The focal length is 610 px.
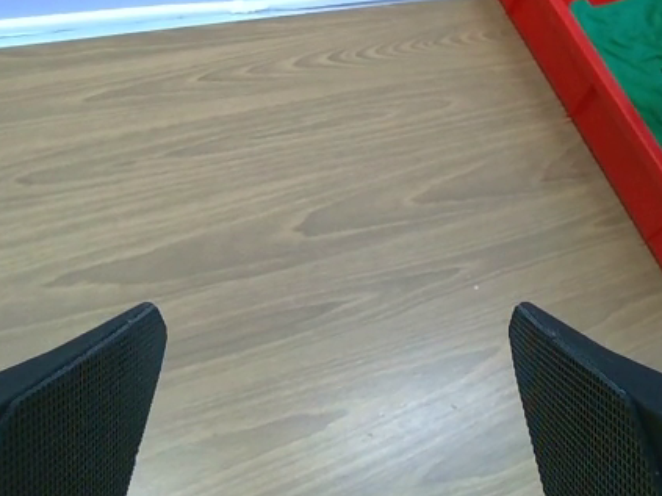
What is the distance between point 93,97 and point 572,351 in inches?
20.14

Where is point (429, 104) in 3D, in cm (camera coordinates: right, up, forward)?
(9.6, 14.0, 59.0)

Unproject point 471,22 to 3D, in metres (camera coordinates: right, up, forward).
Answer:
(0.153, 0.244, 0.653)

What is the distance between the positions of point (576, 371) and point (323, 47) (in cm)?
54.6

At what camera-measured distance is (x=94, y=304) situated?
45.0 cm

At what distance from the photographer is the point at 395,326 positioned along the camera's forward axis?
479 millimetres

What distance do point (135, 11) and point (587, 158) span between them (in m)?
0.46

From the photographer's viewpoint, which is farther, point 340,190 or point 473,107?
point 473,107

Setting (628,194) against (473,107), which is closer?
(628,194)

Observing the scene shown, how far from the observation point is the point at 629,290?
20.86 inches

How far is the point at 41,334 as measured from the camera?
43.5 centimetres

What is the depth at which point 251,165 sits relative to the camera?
20.68 inches

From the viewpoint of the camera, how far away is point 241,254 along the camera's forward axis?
486mm

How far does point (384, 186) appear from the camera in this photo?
53.7 centimetres

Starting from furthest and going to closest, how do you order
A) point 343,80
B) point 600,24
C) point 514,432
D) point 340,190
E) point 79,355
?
point 600,24
point 343,80
point 340,190
point 514,432
point 79,355

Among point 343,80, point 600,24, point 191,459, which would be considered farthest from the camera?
point 600,24

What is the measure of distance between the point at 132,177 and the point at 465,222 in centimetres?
28.3

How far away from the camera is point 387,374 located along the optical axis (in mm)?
460

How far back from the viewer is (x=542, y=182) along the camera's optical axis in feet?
1.87

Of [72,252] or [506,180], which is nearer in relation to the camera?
[72,252]

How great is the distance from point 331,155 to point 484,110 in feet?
0.56

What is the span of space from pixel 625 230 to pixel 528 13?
24.8 cm

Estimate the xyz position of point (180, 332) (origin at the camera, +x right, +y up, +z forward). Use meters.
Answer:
(-0.108, -0.061, 0.450)
